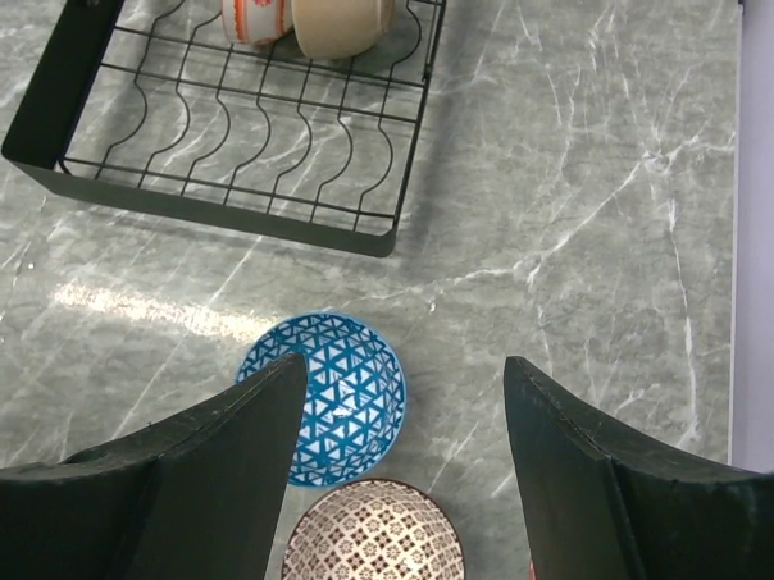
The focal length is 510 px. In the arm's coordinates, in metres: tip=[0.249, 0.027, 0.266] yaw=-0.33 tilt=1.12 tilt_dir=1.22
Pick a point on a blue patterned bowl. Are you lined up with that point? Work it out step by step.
Blue patterned bowl: pixel (356, 391)
Spot straight below the gripper: (400, 403)
Offset right in the picture ~ -0.035 m
Offset up in the picture ~ 0.011 m
Picture right, in the arm's axes = (cos(yaw), sin(yaw)) = (cos(-0.33), sin(-0.33)) = (0.946, -0.324)
Picture up, in the arm's axes = (-sin(yaw), cos(yaw)) = (0.324, 0.946)
Move = offset right * picture right + offset up * picture up = -0.035 * (0.946, -0.324) + 0.011 * (0.324, 0.946) = (-0.030, 0.022) m
Target = tip + move = (0.249, 0.027) + (-0.030, 0.022) = (0.219, 0.049) m
Length of the move = sqrt((-0.030)**2 + 0.022**2) = 0.037 m
Lined up (within 0.02 m)? 0.037 >= 0.02, so no
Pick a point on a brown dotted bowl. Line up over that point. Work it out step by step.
Brown dotted bowl: pixel (374, 549)
Spot straight below the gripper: (400, 403)
Offset right in the picture ~ -0.017 m
Offset up in the picture ~ -0.101 m
Picture right, in the arm's axes = (cos(yaw), sin(yaw)) = (cos(-0.33), sin(-0.33)) = (0.946, -0.324)
Picture up, in the arm's axes = (-sin(yaw), cos(yaw)) = (0.324, 0.946)
Move = offset right * picture right + offset up * picture up = -0.017 * (0.946, -0.324) + (-0.101) * (0.324, 0.946) = (-0.049, -0.090) m
Target = tip + move = (0.249, 0.027) + (-0.049, -0.090) = (0.200, -0.063) m
Length of the move = sqrt((-0.049)**2 + (-0.090)**2) = 0.102 m
Already lined up (within 0.02 m)? 0.102 >= 0.02, so no
